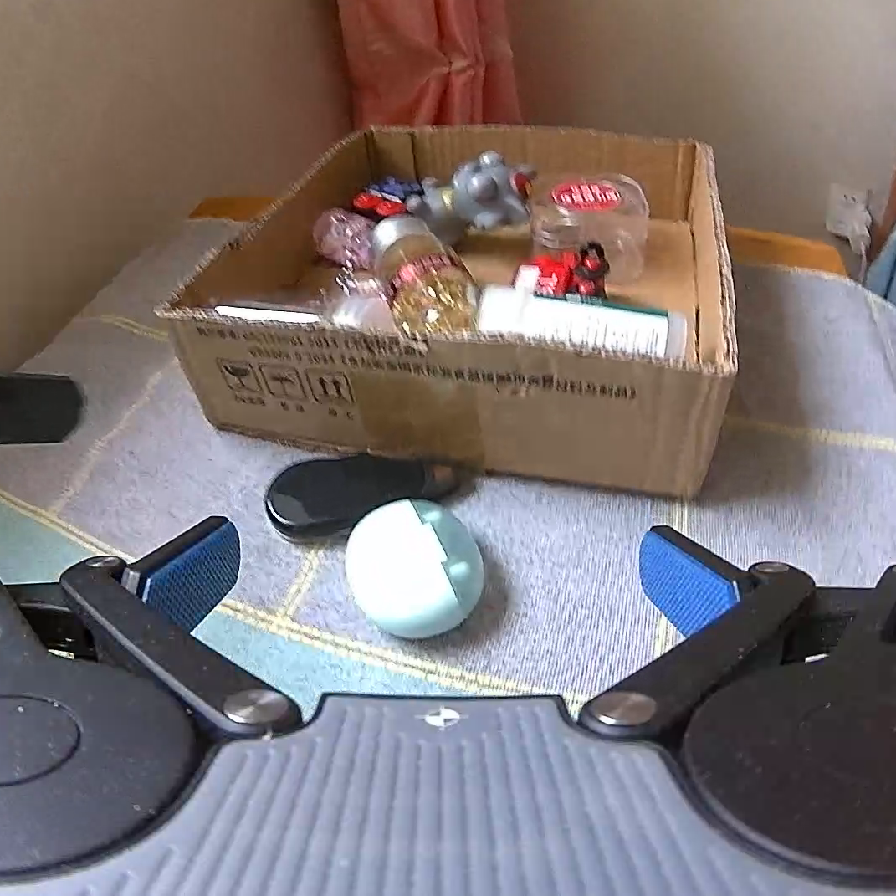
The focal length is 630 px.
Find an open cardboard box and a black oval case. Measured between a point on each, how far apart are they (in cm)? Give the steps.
Open cardboard box: at (463, 394), depth ≈ 25.0 cm
Black oval case: at (345, 489), depth ≈ 27.0 cm
Difference across the image ≈ 6.6 cm
Depth difference = 27.0 - 25.0 = 2.0 cm
Total distance = √(difference across the image² + depth difference²) = √(6.6² + 2.0²) = 6.9 cm
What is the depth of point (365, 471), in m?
0.278
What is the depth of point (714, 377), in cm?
20.9
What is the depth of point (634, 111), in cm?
102.6
